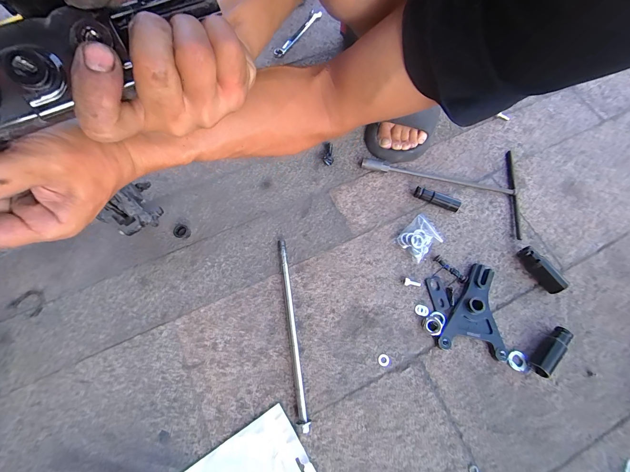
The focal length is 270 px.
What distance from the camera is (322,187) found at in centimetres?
48.8

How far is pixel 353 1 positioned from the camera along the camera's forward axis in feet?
0.787

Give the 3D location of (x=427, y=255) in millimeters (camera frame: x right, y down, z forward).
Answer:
(186, 33, 450)

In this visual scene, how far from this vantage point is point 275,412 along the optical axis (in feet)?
1.212

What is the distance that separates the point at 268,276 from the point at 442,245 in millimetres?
293

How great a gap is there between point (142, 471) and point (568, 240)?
0.728 metres

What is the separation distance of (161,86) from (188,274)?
1.101ft

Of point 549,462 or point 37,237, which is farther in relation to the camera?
point 549,462

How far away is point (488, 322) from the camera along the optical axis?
16.19 inches

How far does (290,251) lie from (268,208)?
0.087 meters

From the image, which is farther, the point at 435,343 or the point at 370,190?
the point at 370,190

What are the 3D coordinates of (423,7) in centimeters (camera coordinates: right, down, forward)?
(7.5, -15.8, 18.9)

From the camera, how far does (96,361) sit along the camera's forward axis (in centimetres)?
38.1

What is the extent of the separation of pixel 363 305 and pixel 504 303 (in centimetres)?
22.7

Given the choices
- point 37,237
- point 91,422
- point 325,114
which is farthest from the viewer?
point 91,422

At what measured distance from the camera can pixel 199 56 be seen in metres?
0.150

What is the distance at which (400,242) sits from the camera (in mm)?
452

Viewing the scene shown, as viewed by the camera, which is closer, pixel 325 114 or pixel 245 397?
pixel 325 114

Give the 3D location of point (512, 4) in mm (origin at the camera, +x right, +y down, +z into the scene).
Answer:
(123, -144, 169)

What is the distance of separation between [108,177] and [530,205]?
60.1 centimetres

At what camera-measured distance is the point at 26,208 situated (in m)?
0.175

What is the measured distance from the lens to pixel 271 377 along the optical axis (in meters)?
0.386

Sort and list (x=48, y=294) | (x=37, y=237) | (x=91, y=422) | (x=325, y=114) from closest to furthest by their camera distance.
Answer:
(x=37, y=237) < (x=325, y=114) < (x=91, y=422) < (x=48, y=294)
